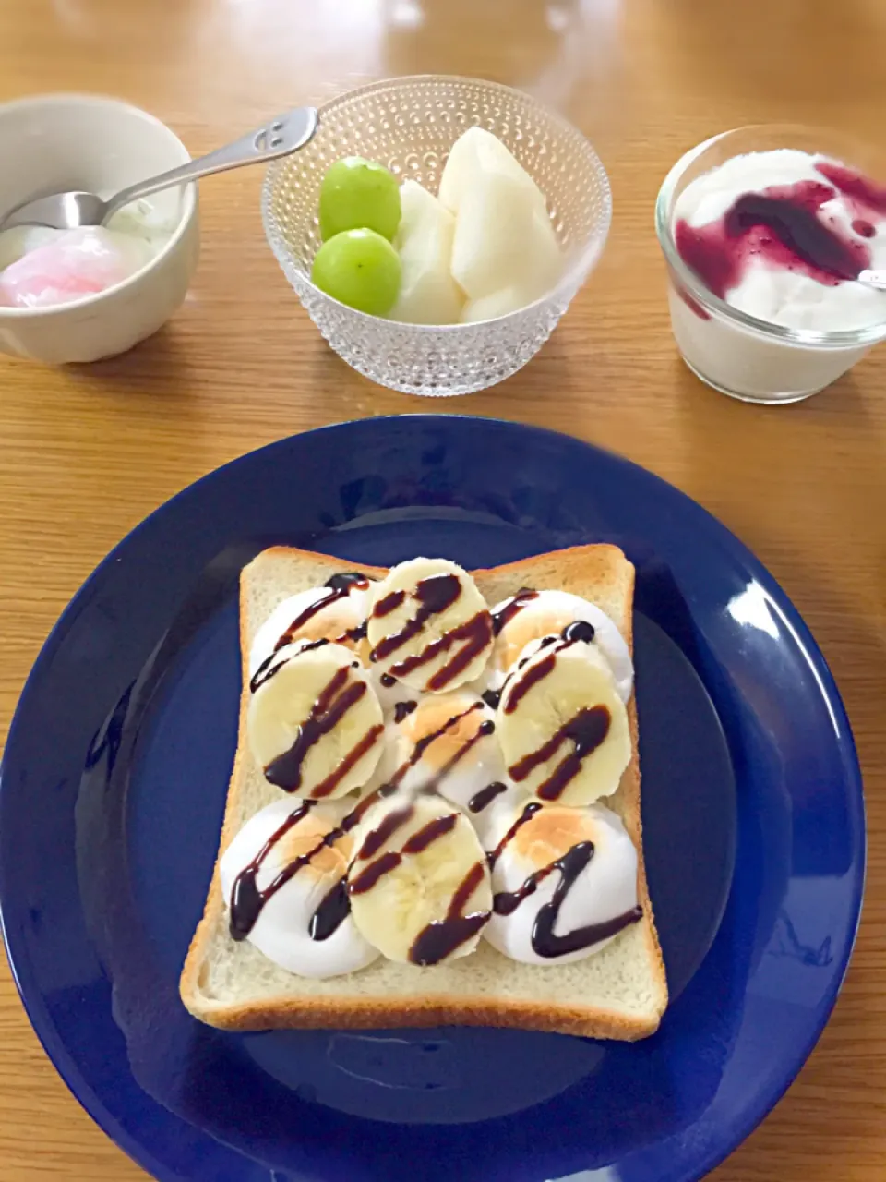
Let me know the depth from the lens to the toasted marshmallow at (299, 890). 33.9 cm.
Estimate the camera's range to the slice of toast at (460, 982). 34.3 cm.
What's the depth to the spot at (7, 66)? 49.5 cm.
